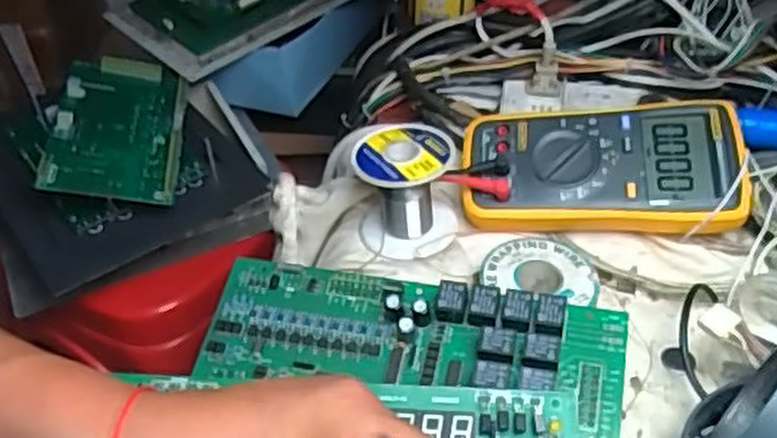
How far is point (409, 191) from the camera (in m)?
0.491
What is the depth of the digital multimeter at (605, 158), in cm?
53.1
